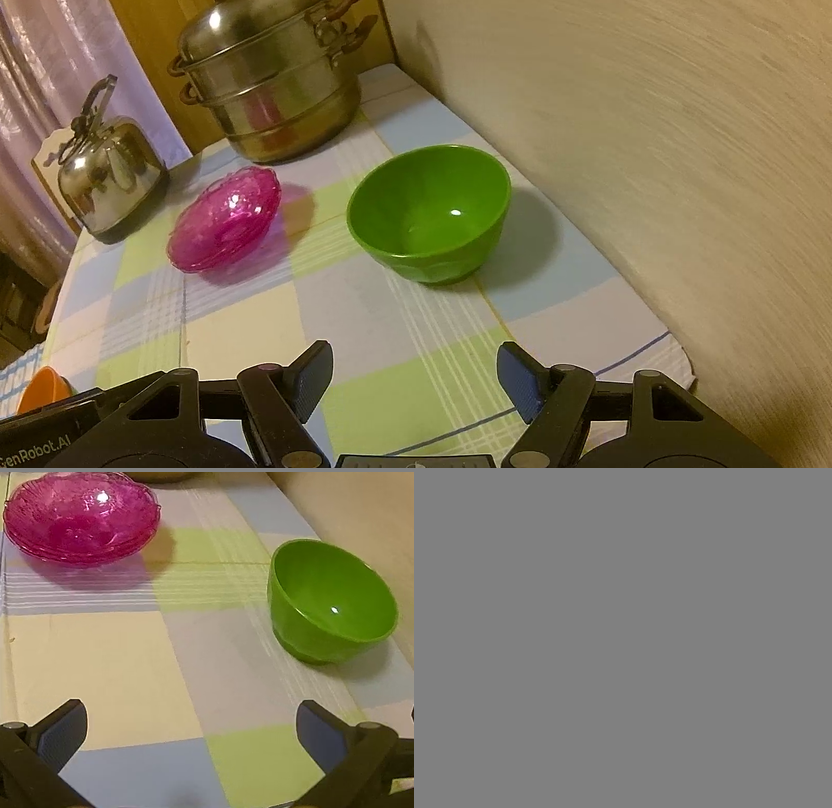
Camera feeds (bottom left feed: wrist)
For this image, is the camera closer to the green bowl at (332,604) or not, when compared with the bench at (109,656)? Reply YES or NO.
NO.
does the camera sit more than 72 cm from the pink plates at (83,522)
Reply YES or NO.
NO.
